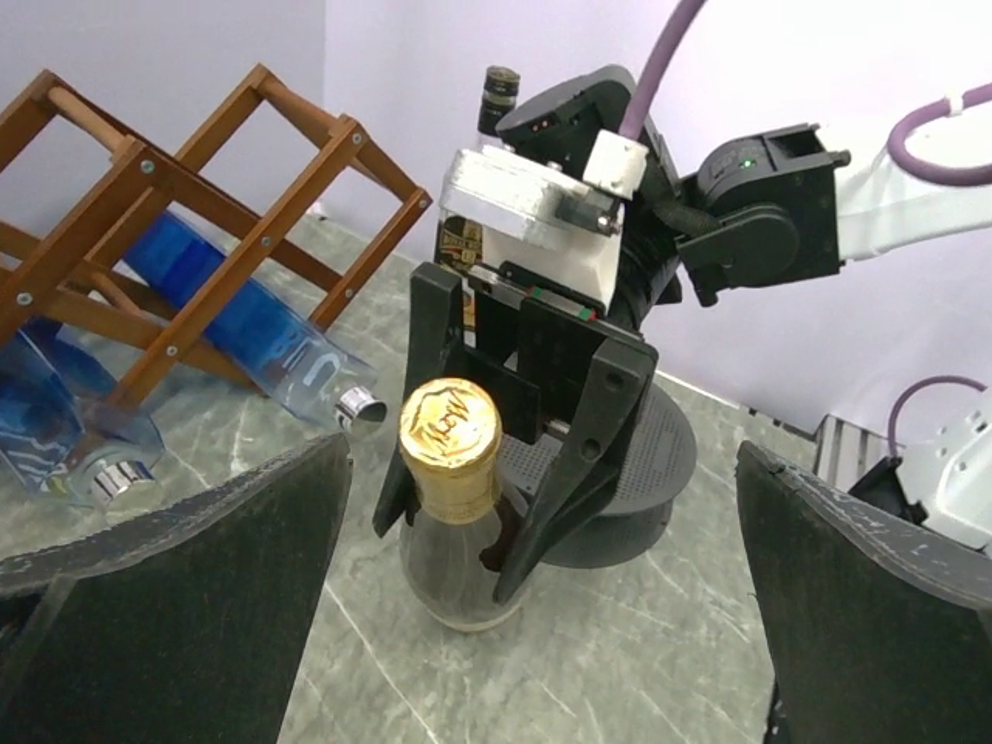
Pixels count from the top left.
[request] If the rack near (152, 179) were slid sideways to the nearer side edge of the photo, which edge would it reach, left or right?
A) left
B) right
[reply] A
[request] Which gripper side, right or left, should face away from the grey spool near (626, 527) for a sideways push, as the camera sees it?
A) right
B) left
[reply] B
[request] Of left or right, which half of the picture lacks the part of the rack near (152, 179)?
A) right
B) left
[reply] A
